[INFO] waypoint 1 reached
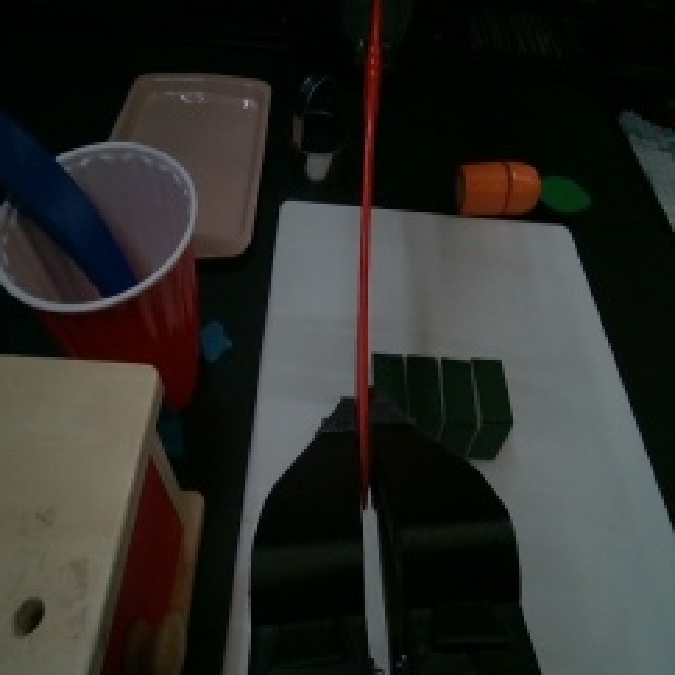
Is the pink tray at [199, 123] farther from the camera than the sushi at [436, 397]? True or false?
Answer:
true
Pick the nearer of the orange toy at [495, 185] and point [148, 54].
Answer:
the orange toy at [495, 185]
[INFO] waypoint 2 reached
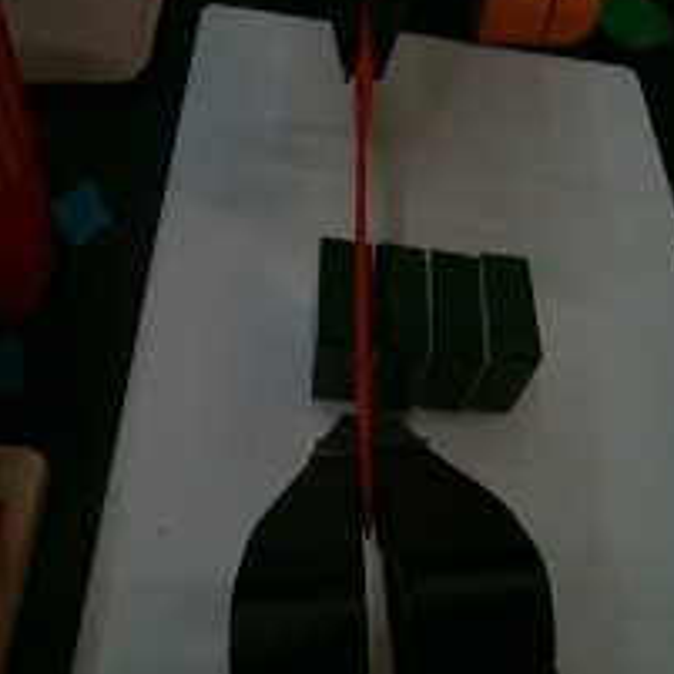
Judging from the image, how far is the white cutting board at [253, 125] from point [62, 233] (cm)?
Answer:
10 centimeters
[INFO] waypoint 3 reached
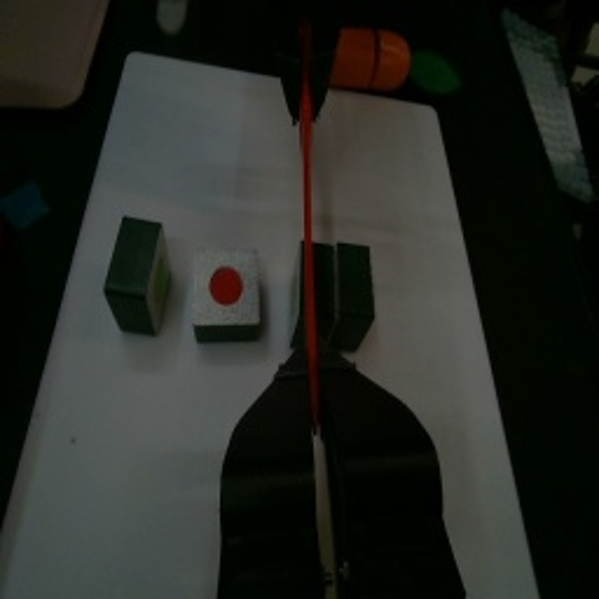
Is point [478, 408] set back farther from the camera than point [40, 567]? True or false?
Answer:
true
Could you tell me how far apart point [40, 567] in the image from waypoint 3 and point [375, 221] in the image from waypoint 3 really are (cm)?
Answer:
23 centimeters
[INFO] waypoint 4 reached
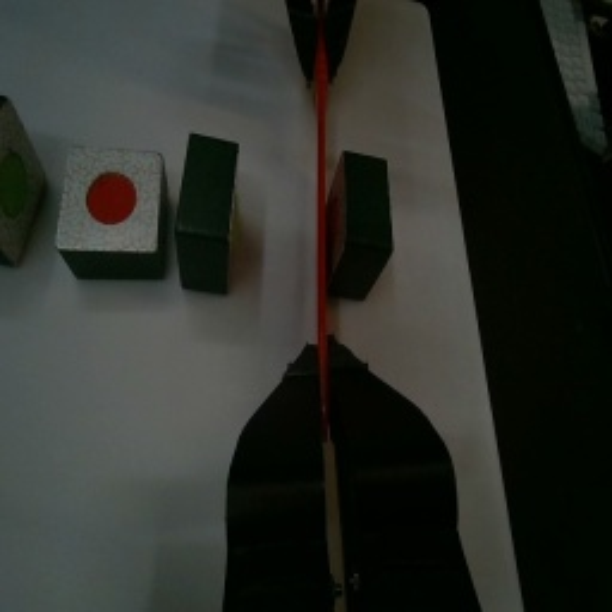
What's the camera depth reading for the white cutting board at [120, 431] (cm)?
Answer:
12 centimeters
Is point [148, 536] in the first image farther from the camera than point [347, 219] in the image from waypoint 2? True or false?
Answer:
false
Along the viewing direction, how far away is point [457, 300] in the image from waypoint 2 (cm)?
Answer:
19 centimeters
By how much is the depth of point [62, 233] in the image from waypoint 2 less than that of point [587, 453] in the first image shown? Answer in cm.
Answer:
5 centimeters
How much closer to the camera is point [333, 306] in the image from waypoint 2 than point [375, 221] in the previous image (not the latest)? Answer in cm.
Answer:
6 centimeters
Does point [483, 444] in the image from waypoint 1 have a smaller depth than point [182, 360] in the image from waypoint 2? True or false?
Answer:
false
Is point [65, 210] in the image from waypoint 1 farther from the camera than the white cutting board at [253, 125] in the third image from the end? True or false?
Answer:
false
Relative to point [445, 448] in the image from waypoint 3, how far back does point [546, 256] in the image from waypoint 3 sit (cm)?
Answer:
6 centimeters
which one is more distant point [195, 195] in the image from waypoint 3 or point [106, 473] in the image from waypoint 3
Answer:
point [195, 195] in the image from waypoint 3
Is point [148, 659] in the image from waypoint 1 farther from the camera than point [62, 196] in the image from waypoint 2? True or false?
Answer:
false
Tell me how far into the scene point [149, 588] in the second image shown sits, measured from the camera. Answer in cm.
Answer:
17 centimeters
